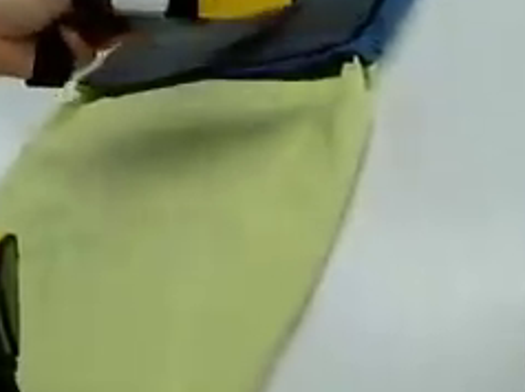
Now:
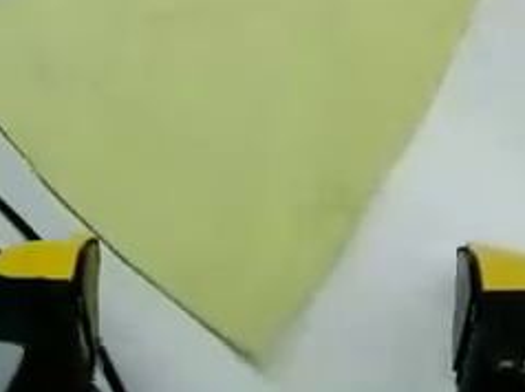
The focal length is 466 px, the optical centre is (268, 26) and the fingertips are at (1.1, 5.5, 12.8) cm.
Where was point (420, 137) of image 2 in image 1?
[309, 316]
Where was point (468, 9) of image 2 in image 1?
[351, 182]
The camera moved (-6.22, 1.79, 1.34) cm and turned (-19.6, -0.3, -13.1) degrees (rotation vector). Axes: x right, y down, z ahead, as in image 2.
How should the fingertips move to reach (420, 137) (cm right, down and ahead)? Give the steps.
Same point in image 1: (309, 316)
Lens distortion: too large to triangulate
Depth: about 15.1 cm
Right of the camera: about 5.2 cm
Down from the camera: about 3.8 cm
From the fingertips = (right, down, depth) - fingertips = (5.2, 3.8, 15.1) - (1.1, 5.5, 12.8) = (4.1, -1.7, 2.3) cm
Between the fingers? no
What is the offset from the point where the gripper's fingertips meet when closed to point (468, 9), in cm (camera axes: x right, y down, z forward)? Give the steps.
Same point in image 1: (351, 182)
Lens distortion: too large to triangulate
Depth: about 19.0 cm
Right of the camera: about 8.8 cm
Down from the camera: about -0.7 cm
From the fingertips = (right, down, depth) - fingertips = (8.8, -0.7, 19.0) - (1.1, 5.5, 12.8) = (7.7, -6.2, 6.2) cm
Between the fingers? no
